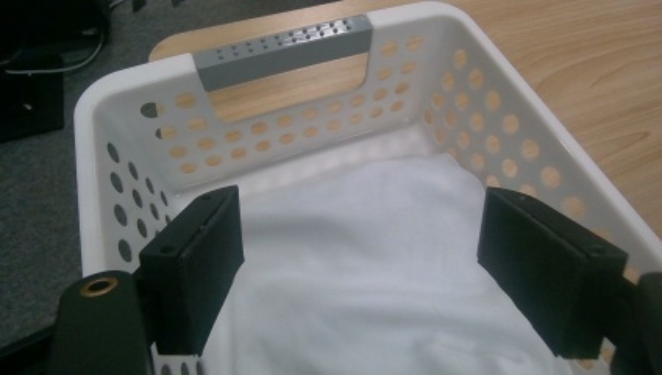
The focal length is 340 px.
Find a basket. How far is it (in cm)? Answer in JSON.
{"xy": [442, 97], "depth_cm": 18.5}
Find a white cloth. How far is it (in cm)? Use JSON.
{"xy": [366, 296], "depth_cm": 14.6}
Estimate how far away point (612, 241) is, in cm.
11.9
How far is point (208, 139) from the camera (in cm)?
16.9
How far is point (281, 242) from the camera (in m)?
0.164
